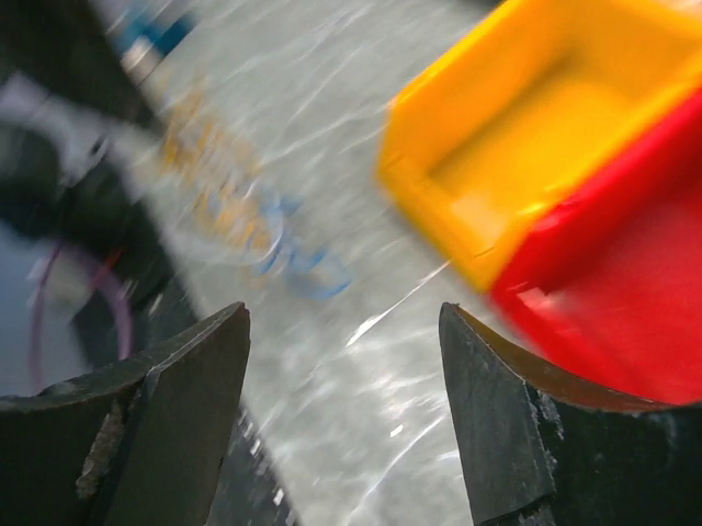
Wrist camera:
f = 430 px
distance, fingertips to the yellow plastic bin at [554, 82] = 274 millimetres
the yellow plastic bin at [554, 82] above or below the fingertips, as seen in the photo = above
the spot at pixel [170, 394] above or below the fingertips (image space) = below
